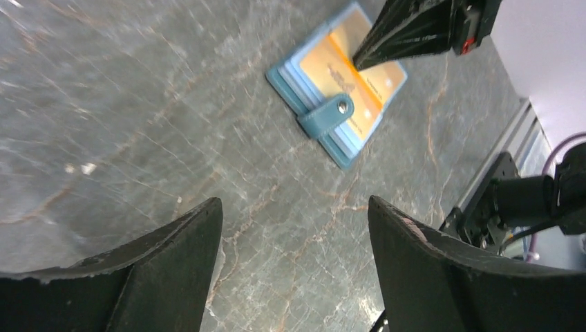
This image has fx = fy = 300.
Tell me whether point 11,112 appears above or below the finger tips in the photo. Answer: Point 11,112 appears above the finger tips in the photo.
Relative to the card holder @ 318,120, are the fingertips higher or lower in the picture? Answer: In the picture, the fingertips appear lower than the card holder @ 318,120.
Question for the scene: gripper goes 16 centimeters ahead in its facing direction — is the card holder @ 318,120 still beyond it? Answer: No
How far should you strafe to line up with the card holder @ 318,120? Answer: Close to 18 millimeters to the right.
